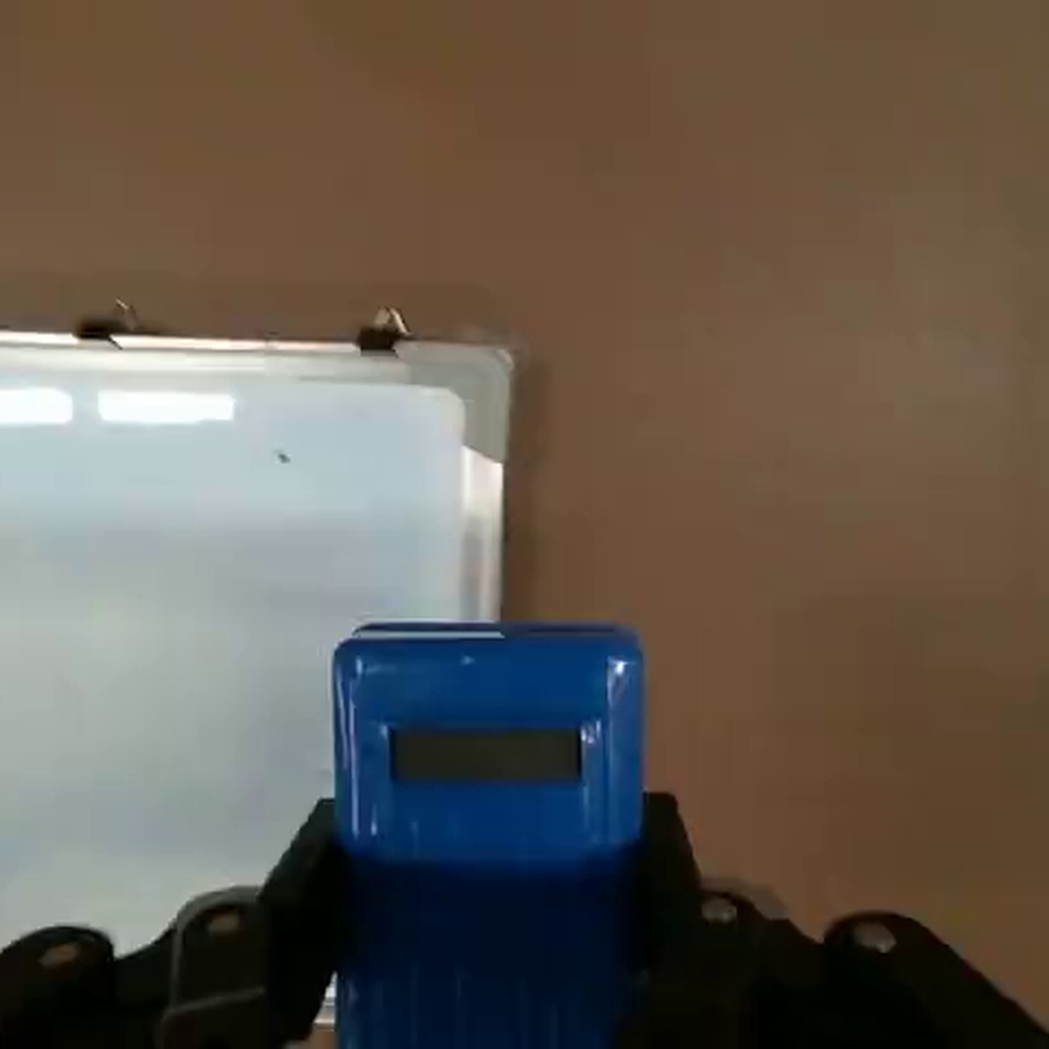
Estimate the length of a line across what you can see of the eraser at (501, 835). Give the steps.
Real span: about 4.7 cm
Opposite edges: (339, 835), (639, 835)
Apparent span = 639 - 339 = 300 px
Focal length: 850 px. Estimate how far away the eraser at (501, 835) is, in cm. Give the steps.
Depth = focal length * real span / apparent span = 850 * 4.7 / 300 = 13.3 cm
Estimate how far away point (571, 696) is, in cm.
13.0
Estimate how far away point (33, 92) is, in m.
0.350
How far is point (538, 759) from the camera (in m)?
0.130
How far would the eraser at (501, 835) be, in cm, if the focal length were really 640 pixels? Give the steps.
Depth = focal length * real span / apparent span = 640 * 4.7 / 300 = 10.0 cm
